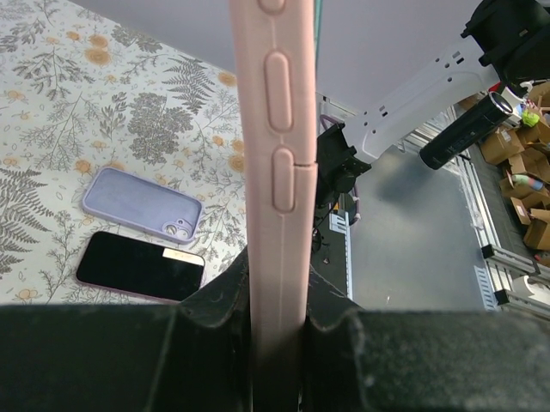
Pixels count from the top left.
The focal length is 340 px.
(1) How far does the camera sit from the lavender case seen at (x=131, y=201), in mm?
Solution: That's 464 millimeters.
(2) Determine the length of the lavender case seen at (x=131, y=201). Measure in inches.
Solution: Around 6.0 inches, longest side.
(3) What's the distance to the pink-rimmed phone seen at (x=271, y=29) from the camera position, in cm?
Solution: Somewhere near 4.7 centimeters.
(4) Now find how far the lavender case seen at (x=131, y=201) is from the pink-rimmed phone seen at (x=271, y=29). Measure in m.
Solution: It comes to 0.464 meters.
